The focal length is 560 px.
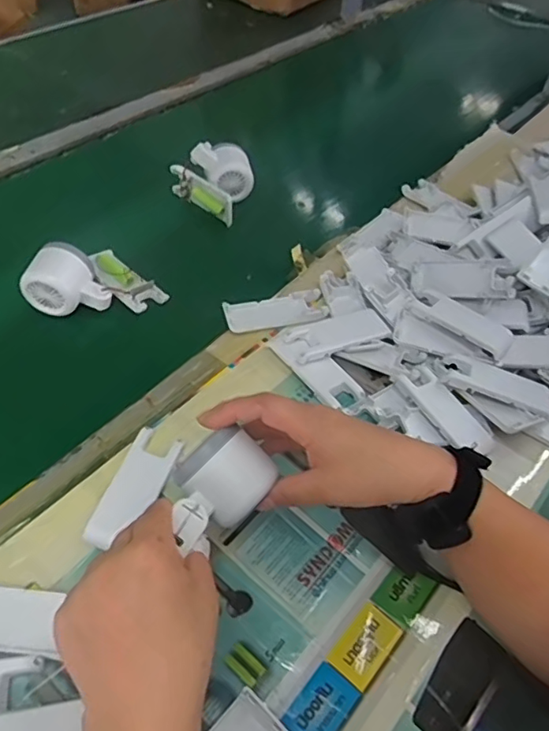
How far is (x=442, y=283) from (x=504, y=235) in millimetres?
88

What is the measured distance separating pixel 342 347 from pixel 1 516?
0.326 meters

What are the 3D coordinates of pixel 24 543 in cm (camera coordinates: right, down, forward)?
(-18.4, 13.1, 40.8)

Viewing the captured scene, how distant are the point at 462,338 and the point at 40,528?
1.321 ft

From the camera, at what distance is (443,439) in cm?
48.3

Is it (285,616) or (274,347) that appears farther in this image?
(274,347)

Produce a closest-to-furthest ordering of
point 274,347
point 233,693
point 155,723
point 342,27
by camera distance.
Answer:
point 155,723, point 233,693, point 274,347, point 342,27

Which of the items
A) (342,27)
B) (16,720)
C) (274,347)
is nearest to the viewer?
(16,720)

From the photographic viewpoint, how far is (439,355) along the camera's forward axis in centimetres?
53.5

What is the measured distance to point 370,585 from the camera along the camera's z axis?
0.414 metres

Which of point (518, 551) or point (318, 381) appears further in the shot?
point (318, 381)

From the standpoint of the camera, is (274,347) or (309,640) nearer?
(309,640)

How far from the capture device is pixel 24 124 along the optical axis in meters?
0.798

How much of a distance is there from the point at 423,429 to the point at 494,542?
14.1 cm

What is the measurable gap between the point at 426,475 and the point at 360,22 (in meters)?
1.098

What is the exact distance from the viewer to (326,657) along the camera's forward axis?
0.383 m

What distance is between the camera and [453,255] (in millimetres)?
610

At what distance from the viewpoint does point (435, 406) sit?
0.500 m

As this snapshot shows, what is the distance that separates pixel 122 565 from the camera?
277 millimetres

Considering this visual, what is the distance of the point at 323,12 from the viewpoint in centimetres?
114.0

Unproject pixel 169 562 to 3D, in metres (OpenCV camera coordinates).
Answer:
(-0.054, 0.101, 0.287)

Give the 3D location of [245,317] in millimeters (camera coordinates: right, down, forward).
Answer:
(-29, -49, 566)

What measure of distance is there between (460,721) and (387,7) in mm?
1298
